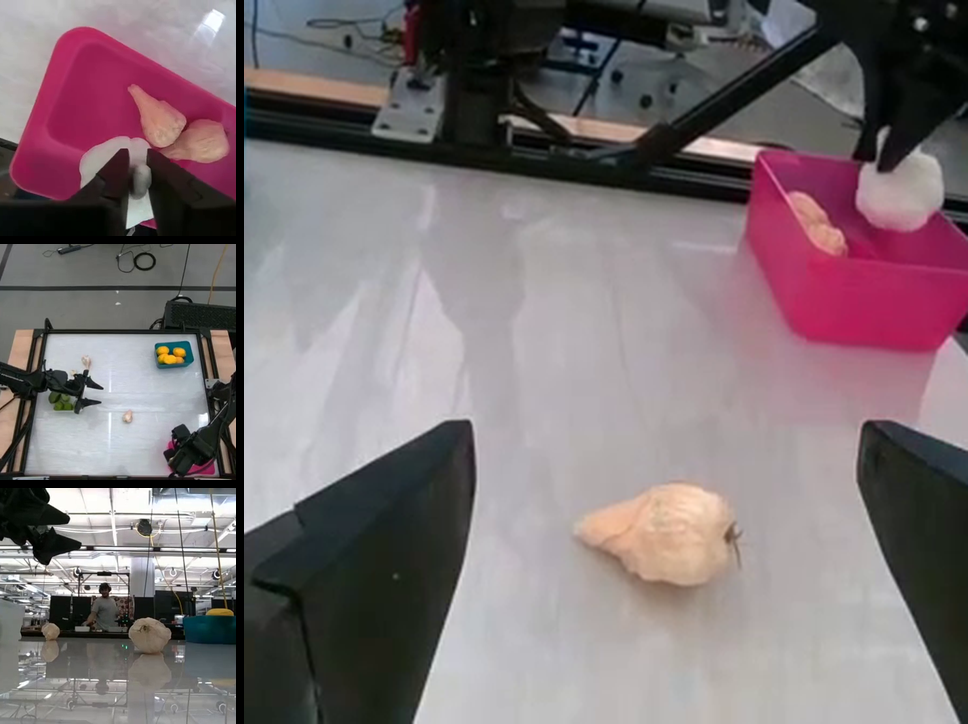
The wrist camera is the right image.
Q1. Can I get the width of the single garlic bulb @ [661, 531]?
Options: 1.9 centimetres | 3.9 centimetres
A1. 3.9 centimetres

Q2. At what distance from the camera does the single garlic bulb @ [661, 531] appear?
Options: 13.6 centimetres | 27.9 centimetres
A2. 27.9 centimetres

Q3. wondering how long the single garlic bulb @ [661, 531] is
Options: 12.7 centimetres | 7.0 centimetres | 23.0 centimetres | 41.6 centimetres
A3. 7.0 centimetres

